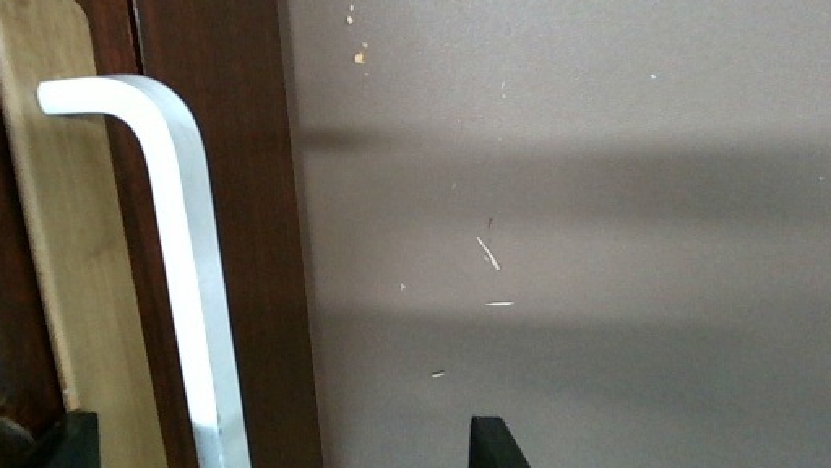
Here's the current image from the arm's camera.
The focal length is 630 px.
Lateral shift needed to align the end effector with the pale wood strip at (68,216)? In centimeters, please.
Left: 4.7 cm.
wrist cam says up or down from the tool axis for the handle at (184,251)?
Up.
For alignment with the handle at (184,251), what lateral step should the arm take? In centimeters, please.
Left: 2.0 cm.
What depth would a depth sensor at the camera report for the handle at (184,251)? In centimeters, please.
Around 13.4 cm.
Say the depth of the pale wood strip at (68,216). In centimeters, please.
Around 14.0 cm.
